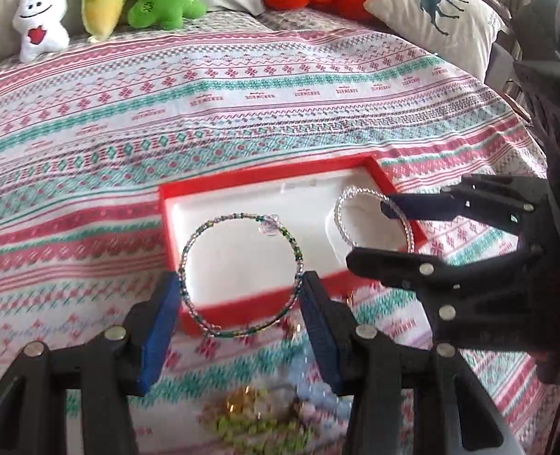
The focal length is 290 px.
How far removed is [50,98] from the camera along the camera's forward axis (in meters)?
0.25

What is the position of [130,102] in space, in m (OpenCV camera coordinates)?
(-0.175, -0.149, 0.282)

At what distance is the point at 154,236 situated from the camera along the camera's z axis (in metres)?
0.21

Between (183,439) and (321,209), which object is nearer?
(183,439)

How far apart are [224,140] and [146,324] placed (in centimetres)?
21.6

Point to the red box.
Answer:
[176,193]

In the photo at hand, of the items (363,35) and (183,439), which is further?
(363,35)

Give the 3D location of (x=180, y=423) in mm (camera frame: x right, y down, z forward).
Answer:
(-55, 123, 138)

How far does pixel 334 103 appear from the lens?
36.9 cm

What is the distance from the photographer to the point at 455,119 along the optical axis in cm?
40.5

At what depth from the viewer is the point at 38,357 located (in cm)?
5.3

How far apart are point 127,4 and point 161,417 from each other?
2.124ft

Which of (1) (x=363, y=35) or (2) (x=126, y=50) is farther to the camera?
(1) (x=363, y=35)

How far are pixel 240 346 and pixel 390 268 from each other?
0.11 metres

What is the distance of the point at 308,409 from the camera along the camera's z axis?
0.16m

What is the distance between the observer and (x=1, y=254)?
5.94 inches

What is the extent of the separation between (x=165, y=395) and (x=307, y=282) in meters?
0.12

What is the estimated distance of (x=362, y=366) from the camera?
72mm

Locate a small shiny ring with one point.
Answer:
(373, 219)
